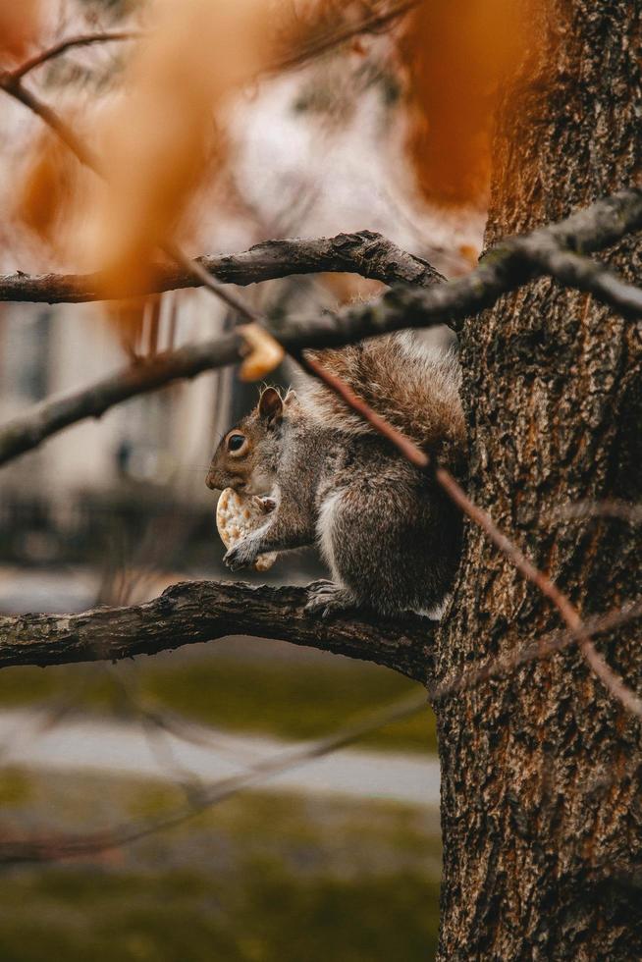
[request] At what distance from the camera does the surface at (585,713) appear?
[reply] About 864 millimeters
[request] 2000 millimeters — is the squirrel at (355,477) closer than that to the camera? Yes or no?
[reply] Yes
[request] is the cookie piece held in paws at (242,521) closer than 2000 millimeters to the camera
Yes or no?
[reply] Yes
[request] Is the surface at (545,784) or the surface at (253,482) the nearer one?
[reply] The surface at (545,784)
[request] What's the camera depth reading for the surface at (627,743)?
[reply] About 862 millimeters
[request] How distant is the cookie piece held in paws at (242,521) from the squirrel at (355,477)?
[reply] About 178 millimeters
